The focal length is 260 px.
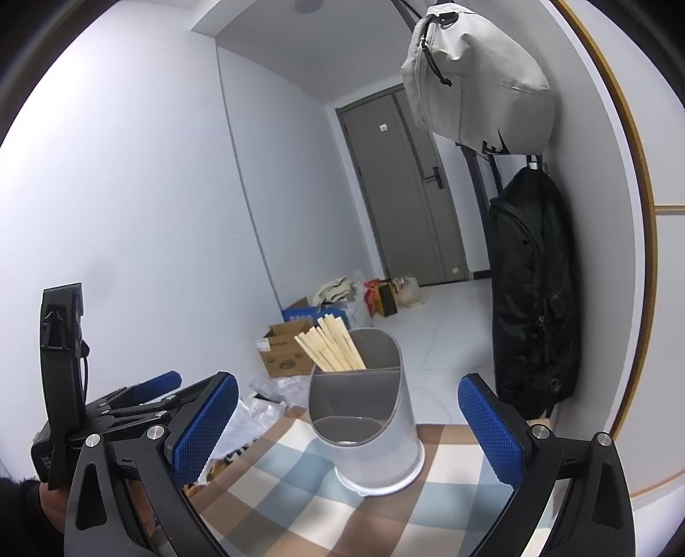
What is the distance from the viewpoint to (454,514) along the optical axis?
188mm

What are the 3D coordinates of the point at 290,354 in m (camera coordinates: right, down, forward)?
(-0.275, 0.265, 1.188)

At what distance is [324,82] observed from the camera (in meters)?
2.18

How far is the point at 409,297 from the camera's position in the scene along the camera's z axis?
6.751ft

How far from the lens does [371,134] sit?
222.0 centimetres

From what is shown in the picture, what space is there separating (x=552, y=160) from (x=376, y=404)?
45.3cm

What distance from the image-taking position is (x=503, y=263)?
1.173 ft

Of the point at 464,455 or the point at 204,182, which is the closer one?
the point at 464,455

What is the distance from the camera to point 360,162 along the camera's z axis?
2.39 meters

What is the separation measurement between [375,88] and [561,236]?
2.61m

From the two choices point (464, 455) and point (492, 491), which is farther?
point (464, 455)

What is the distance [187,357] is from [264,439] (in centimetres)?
76.9

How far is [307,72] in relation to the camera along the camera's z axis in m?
1.90

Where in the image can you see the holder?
(364, 411)

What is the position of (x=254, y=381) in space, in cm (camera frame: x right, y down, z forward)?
(-47.7, 41.6, 121.7)

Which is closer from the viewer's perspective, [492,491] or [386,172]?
[492,491]

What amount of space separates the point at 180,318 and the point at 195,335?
0.10m

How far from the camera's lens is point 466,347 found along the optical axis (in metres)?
1.25
